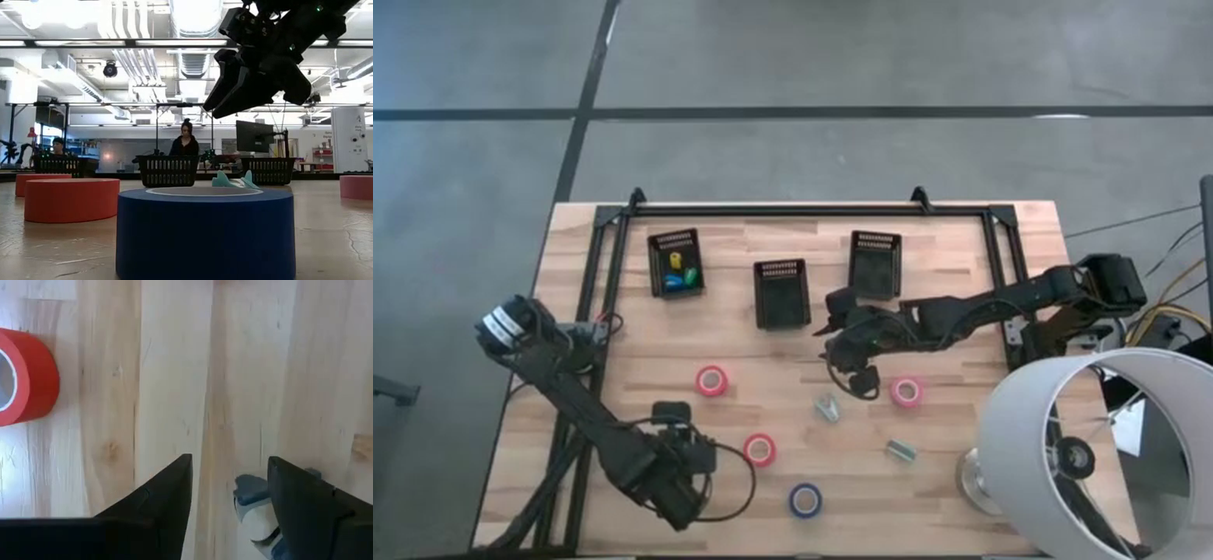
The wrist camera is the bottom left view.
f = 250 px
Image-frame vertical shift to point the jaws at the red roll located at (3, 373):
up
the red roll located at (3, 373) offset from gripper (L/R):
0.155 m to the left
fingertips to the red roll located at (3, 373) along approach axis:
0.081 m
